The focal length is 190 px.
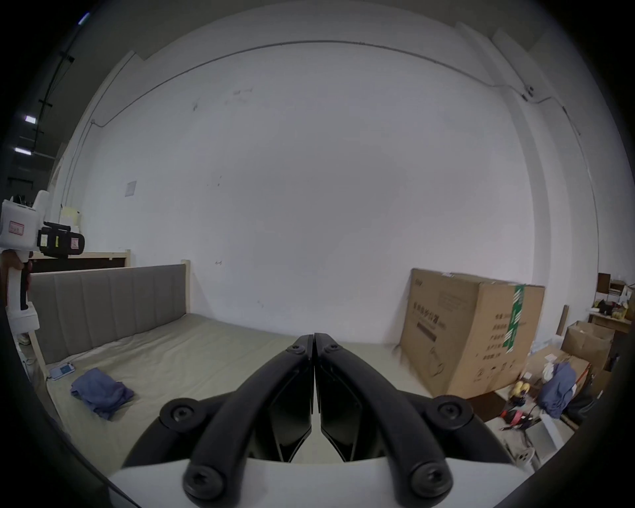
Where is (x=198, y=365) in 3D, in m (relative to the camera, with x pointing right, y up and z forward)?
(-0.507, -0.474, 0.604)

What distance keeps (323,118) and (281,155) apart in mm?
410

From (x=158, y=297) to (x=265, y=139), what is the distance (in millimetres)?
1253

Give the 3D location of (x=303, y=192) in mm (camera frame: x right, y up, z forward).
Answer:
(-85, 383, 1114)

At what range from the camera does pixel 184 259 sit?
3.880ft

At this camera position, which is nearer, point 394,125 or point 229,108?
point 394,125

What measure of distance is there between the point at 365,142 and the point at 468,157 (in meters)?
0.835

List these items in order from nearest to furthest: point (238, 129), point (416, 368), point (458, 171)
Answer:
point (416, 368)
point (458, 171)
point (238, 129)

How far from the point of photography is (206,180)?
1168 millimetres

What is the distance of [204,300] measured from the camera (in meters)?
1.173

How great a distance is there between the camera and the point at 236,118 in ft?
3.768

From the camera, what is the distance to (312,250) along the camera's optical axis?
1115 millimetres

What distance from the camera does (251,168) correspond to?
3.737 ft

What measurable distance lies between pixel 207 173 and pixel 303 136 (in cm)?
76.0

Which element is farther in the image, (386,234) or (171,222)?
(171,222)

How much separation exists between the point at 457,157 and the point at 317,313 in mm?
1491

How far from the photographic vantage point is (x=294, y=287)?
112.5cm

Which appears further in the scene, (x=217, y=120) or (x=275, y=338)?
(x=217, y=120)

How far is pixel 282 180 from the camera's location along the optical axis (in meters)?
1.123

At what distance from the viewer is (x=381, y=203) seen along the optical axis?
1.076 meters

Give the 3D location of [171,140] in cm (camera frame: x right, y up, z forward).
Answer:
(-138.7, 108.1, 120.3)

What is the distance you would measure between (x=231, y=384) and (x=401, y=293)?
1028mm

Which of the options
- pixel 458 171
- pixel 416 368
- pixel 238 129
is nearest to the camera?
pixel 416 368
